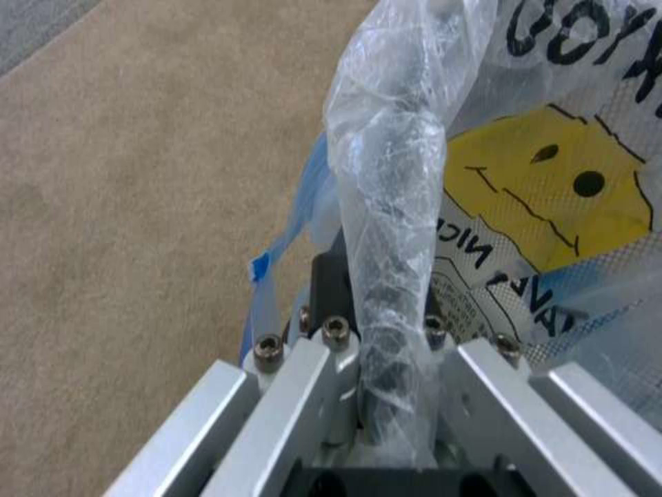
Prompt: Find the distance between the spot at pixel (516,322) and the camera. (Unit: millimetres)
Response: 251 millimetres

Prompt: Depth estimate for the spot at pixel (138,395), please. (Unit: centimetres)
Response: 37.3 centimetres

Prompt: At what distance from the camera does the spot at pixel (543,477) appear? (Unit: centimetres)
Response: 6.1 centimetres

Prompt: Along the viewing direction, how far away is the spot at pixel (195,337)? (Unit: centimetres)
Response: 40.9 centimetres

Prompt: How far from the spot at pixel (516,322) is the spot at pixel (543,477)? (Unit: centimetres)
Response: 21.4 centimetres

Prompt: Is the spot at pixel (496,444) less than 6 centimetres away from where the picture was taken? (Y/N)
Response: N

